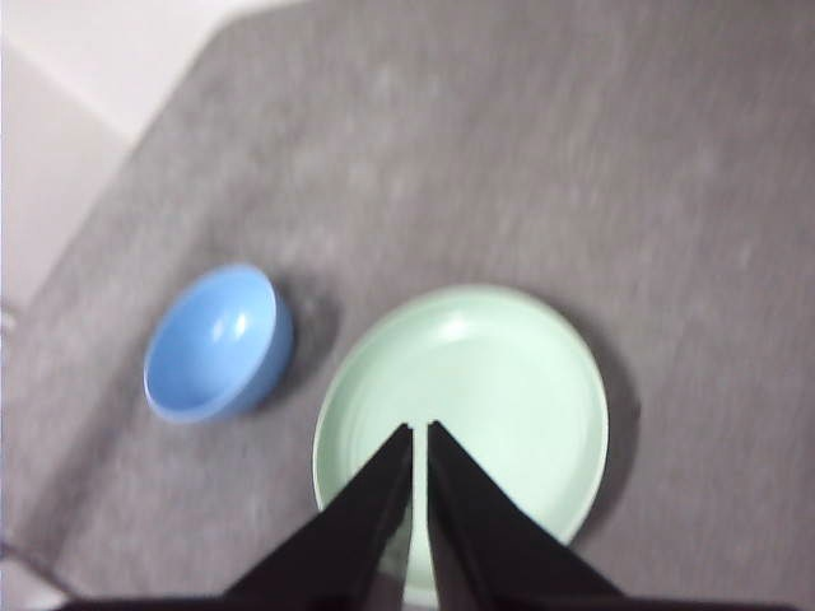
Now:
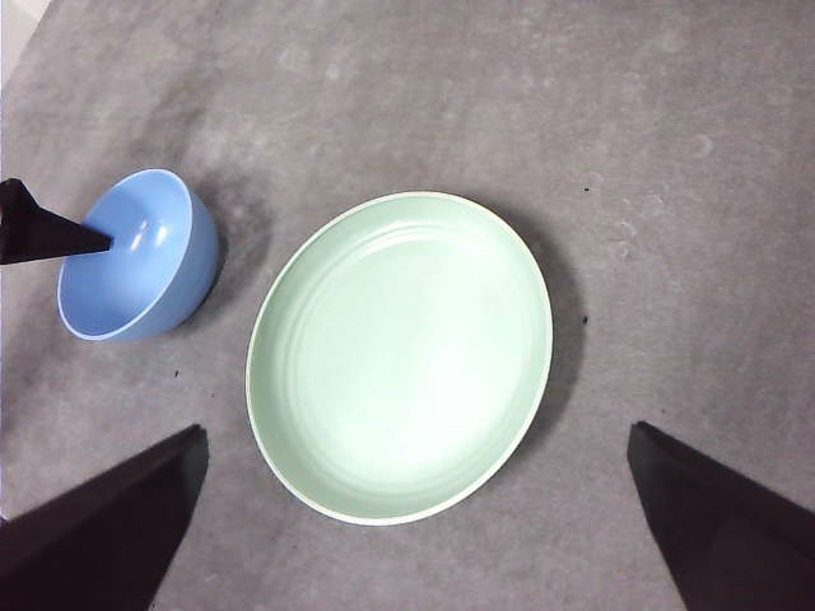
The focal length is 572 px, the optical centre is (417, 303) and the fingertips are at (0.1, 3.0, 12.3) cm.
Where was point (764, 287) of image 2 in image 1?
[810, 382]
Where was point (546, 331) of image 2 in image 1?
[602, 417]
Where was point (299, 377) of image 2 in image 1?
[361, 459]
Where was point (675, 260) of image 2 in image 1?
[722, 357]
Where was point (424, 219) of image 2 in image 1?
[481, 316]
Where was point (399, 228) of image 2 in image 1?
[457, 324]
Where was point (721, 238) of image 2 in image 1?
[765, 338]
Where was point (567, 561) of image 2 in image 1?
out of view
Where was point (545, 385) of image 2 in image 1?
[603, 468]
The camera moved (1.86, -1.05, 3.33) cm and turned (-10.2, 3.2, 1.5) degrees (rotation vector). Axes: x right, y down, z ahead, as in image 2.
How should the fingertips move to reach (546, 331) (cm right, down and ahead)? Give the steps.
Same point in image 1: (602, 417)
Lens distortion: small, but the point shifts too little to triangulate reliably
Depth by eye ≈ 29.8 cm
Right of the camera = (x - centre x) * depth / focal length = (546 - 417) * 29.8 / 572 = 6.7 cm
Down from the camera = (y - centre y) * depth / focal length = (331 - 303) * 29.8 / 572 = 1.5 cm
From the fingertips = (right, down, depth) - fingertips = (6.7, 1.5, 29.8) - (0.1, 3.0, 12.3) = (6.6, -1.5, 17.5) cm
Would closing now pinch that exact spot? no
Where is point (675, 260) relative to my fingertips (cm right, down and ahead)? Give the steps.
Same point in image 1: (722, 357)
Lens distortion: small
Corrected for the turn = (722, 357) rotated by (10.2, -3.2, -1.5) degrees = (682, 247)
Parallax in y = 247 - 260 = -13 px
Pixels from centre = 247 - 303 = -56 px
Depth = (focal length * move down - pixels from centre * move ahead) / parallax = (572 * (-1.05) - (-56) * 3.33) / (-13) = (-600.6 - (-186.48)) / (-13) = -414.12 / (-13) = 31.9 cm
Right of the camera = (x - centre x) * depth / focal length = (675 - 417) * 31.9 / 572 = 14.4 cm
Down from the camera = (y - centre y) * depth / focal length = (260 - 303) * 31.9 / 572 = -2.4 cm
From the fingertips = (right, down, depth) - fingertips = (14.4, -2.4, 31.9) - (0.1, 3.0, 12.3) = (14.3, -5.4, 19.6) cm
Would closing now pinch that exact spot? no
